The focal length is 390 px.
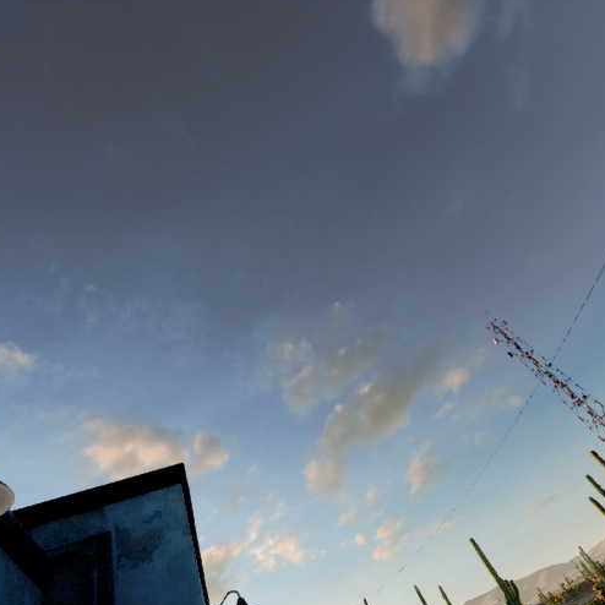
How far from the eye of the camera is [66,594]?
4301 millimetres

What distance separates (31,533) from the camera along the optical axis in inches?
189

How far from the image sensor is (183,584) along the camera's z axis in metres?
4.44

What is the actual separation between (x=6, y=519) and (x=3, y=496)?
183 cm

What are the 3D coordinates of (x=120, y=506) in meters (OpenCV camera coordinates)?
(-2.39, 2.73, 5.13)

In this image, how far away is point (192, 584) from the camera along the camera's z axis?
445cm

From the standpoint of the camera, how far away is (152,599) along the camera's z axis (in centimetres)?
431

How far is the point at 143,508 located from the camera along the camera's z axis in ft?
16.8

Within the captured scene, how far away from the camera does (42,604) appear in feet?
13.8

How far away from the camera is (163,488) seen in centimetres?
536

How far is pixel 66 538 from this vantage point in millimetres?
4773

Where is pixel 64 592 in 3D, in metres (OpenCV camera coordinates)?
(-2.66, 3.28, 4.32)

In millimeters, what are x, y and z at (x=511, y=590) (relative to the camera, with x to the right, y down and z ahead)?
(18966, 26197, 32918)
